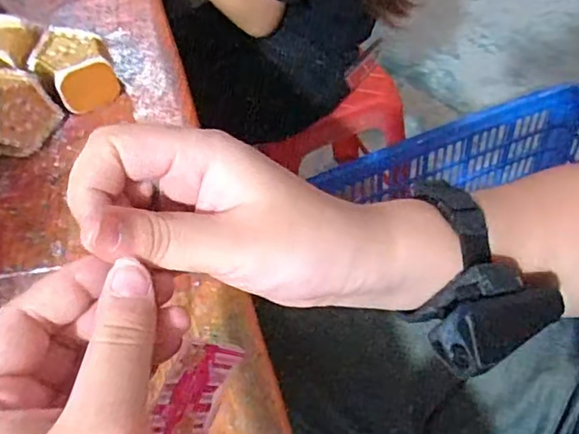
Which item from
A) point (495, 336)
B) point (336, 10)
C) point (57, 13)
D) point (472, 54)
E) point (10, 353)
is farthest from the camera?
point (472, 54)

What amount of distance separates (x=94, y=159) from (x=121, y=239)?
0.111ft

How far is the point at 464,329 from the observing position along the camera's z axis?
0.253 meters

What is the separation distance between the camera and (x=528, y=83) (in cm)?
167.7

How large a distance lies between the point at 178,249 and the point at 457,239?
0.141 meters

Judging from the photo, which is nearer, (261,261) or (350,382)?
(261,261)

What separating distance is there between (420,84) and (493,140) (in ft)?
2.253

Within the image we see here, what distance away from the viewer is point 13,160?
49.1 cm

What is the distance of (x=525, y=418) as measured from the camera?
41.2cm

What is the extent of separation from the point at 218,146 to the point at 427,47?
1.715 metres

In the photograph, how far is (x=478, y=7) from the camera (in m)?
1.892

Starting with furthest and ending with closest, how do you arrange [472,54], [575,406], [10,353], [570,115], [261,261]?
[472,54] > [570,115] > [575,406] > [261,261] > [10,353]

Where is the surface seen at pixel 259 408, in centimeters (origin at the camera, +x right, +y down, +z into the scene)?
(-1.7, 11.1, 33.1)

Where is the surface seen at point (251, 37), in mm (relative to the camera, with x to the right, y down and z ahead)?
(-59, -279, 863)

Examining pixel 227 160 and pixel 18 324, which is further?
pixel 227 160

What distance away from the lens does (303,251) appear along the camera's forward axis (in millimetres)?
229

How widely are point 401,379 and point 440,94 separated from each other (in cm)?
133.7

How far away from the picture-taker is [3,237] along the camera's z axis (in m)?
0.443

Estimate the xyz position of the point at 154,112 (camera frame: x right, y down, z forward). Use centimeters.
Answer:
(-12.5, -9.8, 52.9)

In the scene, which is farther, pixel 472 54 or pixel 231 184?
pixel 472 54

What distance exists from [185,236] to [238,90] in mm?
759

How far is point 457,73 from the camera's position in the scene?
1.708 meters

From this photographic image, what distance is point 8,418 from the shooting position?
0.576ft
